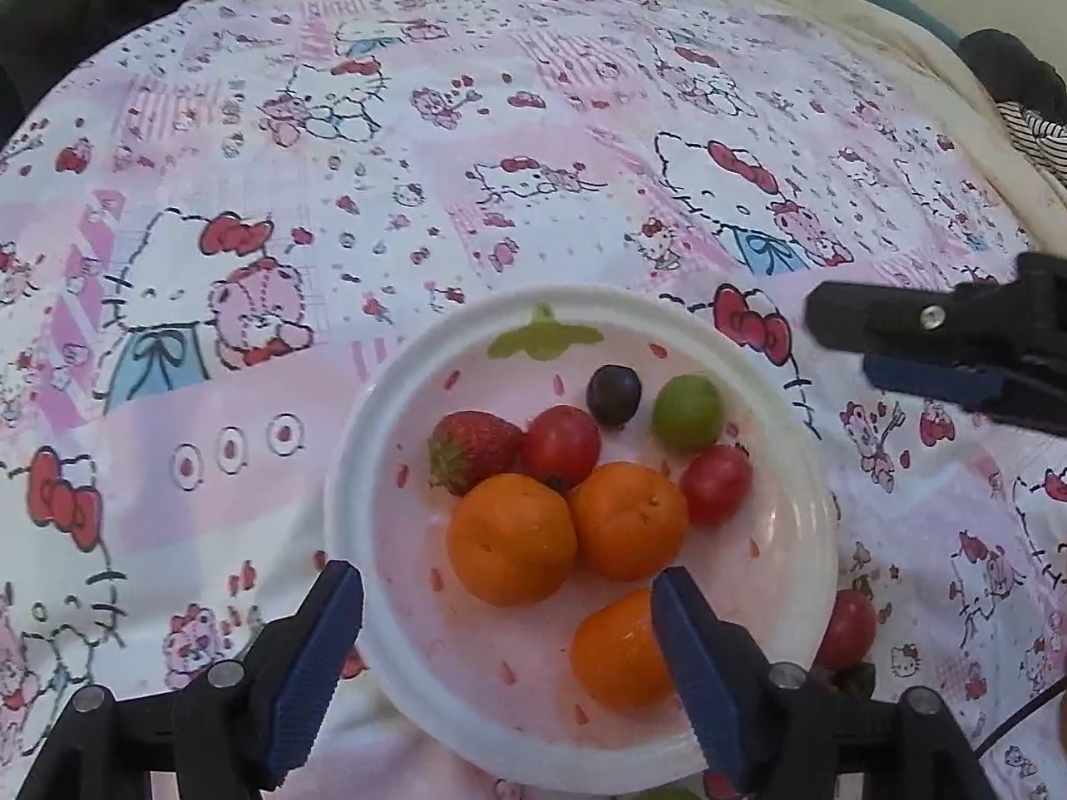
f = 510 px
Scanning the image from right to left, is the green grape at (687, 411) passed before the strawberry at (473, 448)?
yes
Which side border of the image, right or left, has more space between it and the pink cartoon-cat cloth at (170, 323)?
right
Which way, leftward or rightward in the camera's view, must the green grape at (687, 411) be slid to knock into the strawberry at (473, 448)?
leftward
